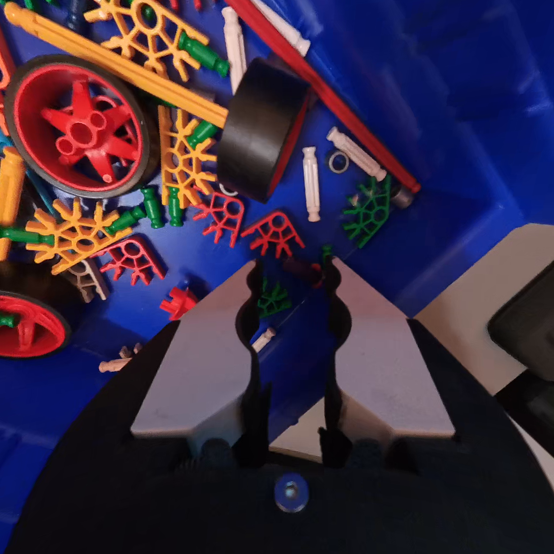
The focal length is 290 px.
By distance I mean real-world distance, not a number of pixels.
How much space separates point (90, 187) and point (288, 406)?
0.124 m

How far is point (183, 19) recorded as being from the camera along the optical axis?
0.111m

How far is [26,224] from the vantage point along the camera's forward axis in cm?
13.0

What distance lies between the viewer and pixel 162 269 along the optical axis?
148 mm

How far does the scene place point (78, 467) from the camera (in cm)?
5.7

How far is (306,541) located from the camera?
41 millimetres

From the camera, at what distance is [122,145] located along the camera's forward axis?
0.373 ft

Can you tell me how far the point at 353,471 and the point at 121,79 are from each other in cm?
13.4

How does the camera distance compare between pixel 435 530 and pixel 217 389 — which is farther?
pixel 217 389

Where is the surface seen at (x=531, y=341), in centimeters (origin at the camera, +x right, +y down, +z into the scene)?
(17.7, 4.5, 18.7)

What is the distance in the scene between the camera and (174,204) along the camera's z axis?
0.131m

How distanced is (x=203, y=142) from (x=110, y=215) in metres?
0.051

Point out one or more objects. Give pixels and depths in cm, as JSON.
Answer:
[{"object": "small green connector", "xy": [272, 298], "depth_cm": 15.7}, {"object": "black tyre", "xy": [261, 132], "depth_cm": 8.9}]

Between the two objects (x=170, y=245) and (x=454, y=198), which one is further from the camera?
(x=170, y=245)

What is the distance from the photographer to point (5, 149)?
0.106 meters

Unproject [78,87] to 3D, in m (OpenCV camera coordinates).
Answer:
(-0.068, -0.065, 0.109)

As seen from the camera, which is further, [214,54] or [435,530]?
[214,54]

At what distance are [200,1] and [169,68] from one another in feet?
0.078
